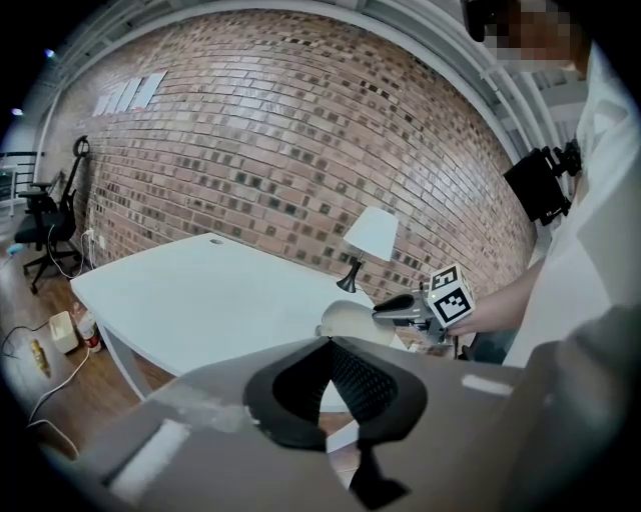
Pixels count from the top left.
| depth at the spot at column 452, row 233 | 0.776 meters |
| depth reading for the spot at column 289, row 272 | 0.588 meters |
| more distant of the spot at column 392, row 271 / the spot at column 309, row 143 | the spot at column 392, row 271 |
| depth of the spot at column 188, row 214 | 0.583 meters |
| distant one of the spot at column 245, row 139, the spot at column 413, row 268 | the spot at column 413, row 268 |
